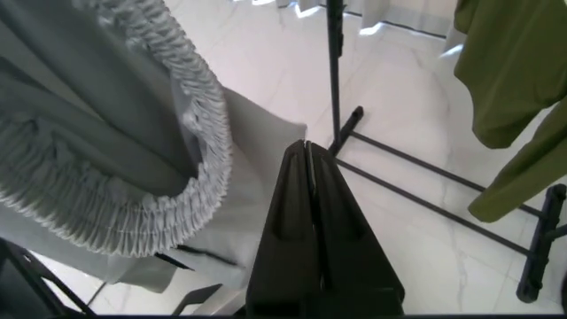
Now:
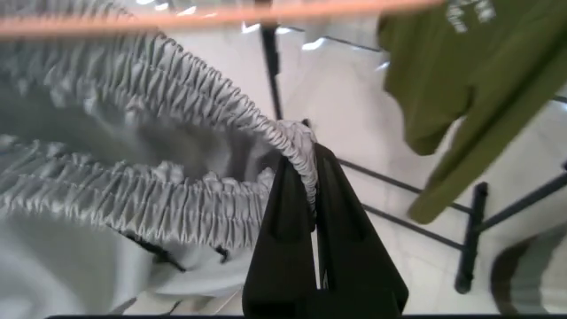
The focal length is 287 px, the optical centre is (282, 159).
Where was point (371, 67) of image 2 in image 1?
[434, 54]
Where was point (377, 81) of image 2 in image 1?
[442, 67]
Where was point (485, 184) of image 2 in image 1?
[562, 187]
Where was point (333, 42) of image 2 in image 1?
[392, 27]
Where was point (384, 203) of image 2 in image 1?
[441, 198]
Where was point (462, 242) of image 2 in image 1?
[528, 247]
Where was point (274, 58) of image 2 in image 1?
[338, 41]
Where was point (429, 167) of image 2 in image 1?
[494, 163]
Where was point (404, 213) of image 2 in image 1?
[463, 211]
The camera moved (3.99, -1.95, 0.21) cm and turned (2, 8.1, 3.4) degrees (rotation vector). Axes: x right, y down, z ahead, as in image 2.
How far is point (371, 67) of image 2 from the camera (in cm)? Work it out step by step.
In image 1: (434, 54)
Lens distortion: small
Without the rotation = (434, 54) rotated by (-2, -8.1, -3.4) degrees = (378, 64)
Shift in x = 378 − 371 = 7 px, too small to triangulate
Depth by eye ≈ 143.0 cm
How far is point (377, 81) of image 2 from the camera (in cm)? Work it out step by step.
In image 1: (442, 67)
Lens distortion: small
Without the rotation = (442, 67) rotated by (-2, -8.1, -3.4) degrees = (386, 76)
Shift in x = 386 − 377 = 9 px, too small to triangulate
Depth by eye ≈ 138.3 cm
